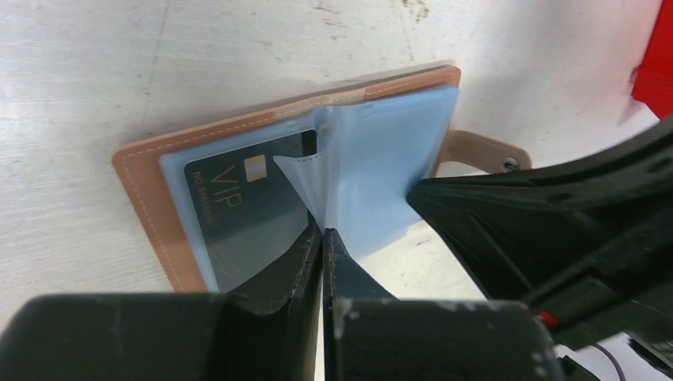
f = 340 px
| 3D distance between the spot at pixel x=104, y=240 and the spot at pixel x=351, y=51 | 12.8 cm. |
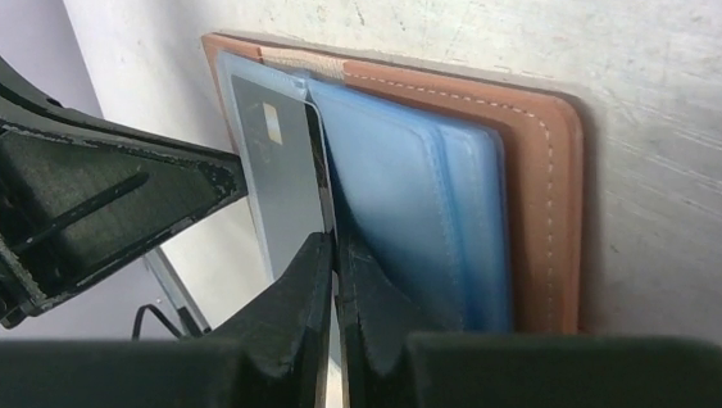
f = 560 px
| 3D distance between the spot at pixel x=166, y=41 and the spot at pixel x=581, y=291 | 22.7 cm. |
